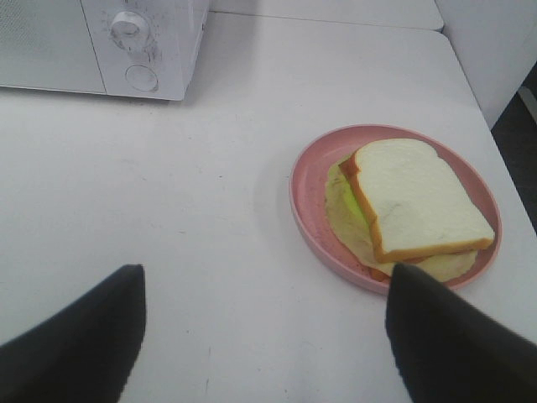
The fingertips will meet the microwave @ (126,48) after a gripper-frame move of 0.140m left, 0.049m up and 0.363m forward.
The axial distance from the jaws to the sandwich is 0.251m.
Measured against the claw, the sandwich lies right.
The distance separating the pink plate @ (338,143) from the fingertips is 0.376m.
